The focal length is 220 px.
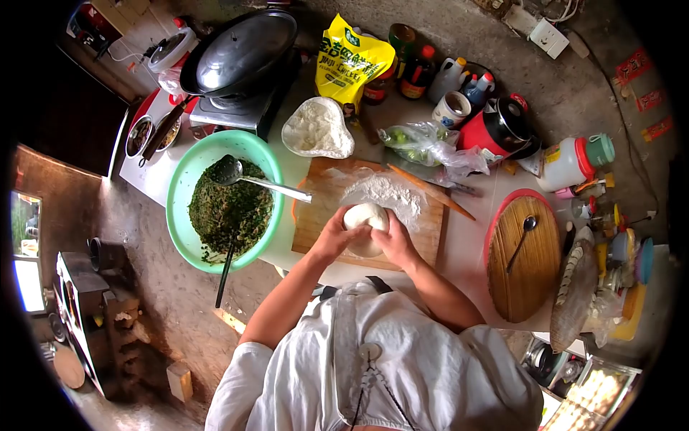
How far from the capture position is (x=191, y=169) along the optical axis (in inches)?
20.59

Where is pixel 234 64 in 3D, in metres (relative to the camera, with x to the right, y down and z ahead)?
(-0.274, -0.351, 0.390)

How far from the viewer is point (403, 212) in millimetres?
585

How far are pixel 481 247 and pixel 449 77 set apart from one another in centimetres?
52.5

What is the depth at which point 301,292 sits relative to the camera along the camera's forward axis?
349mm

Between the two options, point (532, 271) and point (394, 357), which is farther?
point (532, 271)

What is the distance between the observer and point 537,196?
0.503 m

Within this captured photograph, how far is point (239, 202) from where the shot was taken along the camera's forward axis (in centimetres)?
56.4

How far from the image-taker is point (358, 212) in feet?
1.356

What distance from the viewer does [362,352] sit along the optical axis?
223 mm

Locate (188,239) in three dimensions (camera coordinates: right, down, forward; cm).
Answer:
(-45.3, 8.3, 49.6)

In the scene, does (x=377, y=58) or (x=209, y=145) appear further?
(x=209, y=145)

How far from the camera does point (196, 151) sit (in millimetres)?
498

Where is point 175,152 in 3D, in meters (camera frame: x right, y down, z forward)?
(-0.672, -0.224, 0.632)

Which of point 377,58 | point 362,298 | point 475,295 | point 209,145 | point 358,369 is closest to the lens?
point 358,369

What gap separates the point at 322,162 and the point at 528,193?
0.632m

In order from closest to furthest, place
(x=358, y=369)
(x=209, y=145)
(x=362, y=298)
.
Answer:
(x=358, y=369)
(x=362, y=298)
(x=209, y=145)

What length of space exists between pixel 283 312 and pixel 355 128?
524mm

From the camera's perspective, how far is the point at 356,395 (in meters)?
0.165

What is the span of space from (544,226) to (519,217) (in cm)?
13.3

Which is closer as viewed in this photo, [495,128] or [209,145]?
[495,128]

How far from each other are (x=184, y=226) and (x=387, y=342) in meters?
0.607

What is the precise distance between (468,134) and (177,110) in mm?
774
